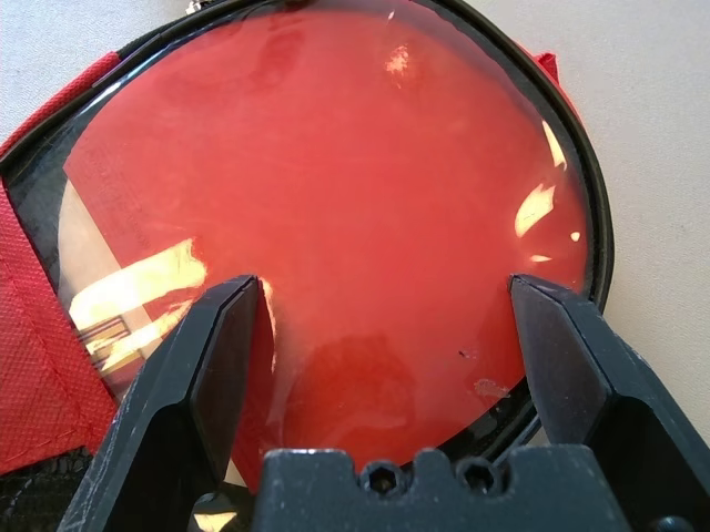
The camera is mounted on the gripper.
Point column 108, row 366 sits 12 cm from the camera.
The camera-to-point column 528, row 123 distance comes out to 15 cm.
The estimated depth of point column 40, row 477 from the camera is 11 cm.
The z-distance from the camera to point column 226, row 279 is 12 cm.
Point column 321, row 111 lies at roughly 15 cm from the camera.
